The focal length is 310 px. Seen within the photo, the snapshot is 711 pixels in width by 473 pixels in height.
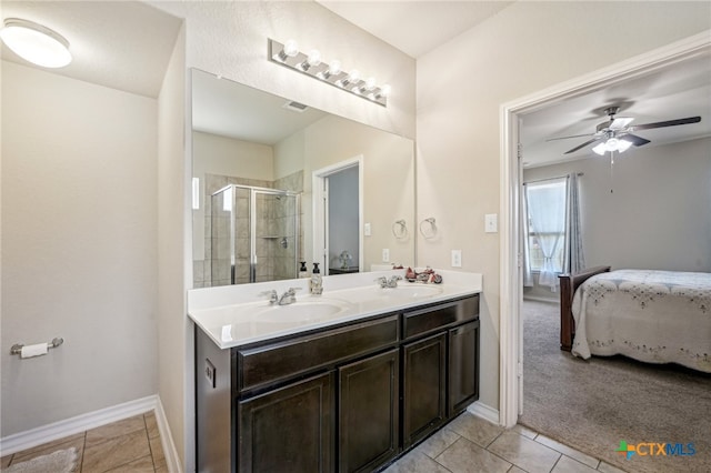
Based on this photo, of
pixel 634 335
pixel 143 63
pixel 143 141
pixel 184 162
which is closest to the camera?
pixel 184 162

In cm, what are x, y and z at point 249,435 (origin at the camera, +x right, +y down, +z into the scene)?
(-38, 71, 111)

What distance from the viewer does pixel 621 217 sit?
4852 mm

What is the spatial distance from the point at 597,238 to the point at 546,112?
121 inches

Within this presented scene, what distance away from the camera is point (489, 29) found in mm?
2068

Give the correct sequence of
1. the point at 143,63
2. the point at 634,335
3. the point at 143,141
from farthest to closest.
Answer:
the point at 634,335 → the point at 143,141 → the point at 143,63

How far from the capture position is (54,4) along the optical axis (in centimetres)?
136

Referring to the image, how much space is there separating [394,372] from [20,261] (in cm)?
224

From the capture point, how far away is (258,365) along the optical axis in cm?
113

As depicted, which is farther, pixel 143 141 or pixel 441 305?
pixel 143 141

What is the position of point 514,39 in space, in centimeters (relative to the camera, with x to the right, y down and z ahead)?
(99, -123, 195)

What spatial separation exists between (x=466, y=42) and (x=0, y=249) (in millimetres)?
3171

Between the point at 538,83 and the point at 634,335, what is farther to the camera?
the point at 634,335

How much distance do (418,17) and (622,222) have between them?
4811 mm

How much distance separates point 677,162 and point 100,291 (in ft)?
22.1

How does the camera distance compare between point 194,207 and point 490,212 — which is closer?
point 194,207

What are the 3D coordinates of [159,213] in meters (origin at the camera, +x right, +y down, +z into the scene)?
(-1.37, -0.16, 2.19)

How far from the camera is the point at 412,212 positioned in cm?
250

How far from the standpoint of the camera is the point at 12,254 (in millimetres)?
1807

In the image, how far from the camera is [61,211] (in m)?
1.95

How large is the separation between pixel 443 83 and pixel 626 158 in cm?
425

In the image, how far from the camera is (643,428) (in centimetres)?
194

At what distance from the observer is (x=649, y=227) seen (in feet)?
15.1
